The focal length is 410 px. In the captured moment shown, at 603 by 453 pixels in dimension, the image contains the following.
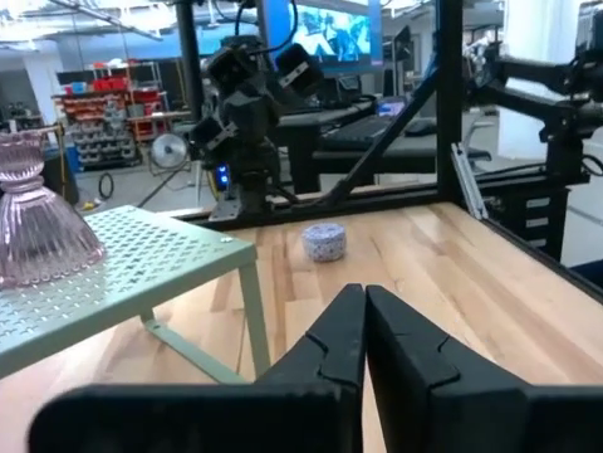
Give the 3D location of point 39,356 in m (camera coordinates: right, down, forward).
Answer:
(-0.128, 0.064, 0.206)

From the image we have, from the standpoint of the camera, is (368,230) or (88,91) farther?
(88,91)

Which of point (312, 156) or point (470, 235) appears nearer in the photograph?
point (470, 235)

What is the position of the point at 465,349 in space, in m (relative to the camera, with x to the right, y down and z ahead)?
(0.028, 0.021, 0.068)

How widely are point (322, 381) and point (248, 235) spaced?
2.125ft

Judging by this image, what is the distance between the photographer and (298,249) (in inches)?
24.15

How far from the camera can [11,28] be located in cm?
386.2

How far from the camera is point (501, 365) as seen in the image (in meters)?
0.328

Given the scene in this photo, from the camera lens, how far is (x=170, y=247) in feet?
0.958

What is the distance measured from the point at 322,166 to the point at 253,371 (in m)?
0.709

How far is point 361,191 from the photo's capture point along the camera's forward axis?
2.578ft

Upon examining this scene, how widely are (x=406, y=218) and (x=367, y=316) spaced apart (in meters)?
0.620

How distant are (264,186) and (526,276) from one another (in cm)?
44.6

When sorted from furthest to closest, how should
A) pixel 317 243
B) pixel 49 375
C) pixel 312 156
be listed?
pixel 312 156 > pixel 317 243 > pixel 49 375

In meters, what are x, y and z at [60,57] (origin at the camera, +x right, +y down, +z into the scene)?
(-2.306, -1.626, 4.049)

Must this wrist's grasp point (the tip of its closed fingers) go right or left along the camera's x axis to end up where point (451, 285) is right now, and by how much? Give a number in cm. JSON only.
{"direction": "right", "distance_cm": 15.7}

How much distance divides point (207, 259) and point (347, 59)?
3.664ft

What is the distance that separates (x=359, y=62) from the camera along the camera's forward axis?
128.3cm

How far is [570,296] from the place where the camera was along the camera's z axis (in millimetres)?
406

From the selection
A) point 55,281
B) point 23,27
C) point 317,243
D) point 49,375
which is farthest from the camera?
point 23,27

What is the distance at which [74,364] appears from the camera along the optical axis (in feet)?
1.339

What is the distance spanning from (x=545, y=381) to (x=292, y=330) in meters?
0.231

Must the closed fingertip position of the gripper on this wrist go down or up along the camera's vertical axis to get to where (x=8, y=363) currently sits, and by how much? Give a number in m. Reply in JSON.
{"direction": "down", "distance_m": 0.043}

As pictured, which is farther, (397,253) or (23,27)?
(23,27)

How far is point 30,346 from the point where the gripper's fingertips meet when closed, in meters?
0.179

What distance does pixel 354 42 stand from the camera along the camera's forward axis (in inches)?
49.05

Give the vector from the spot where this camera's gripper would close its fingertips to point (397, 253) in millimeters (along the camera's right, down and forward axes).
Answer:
(117, 17, 451)
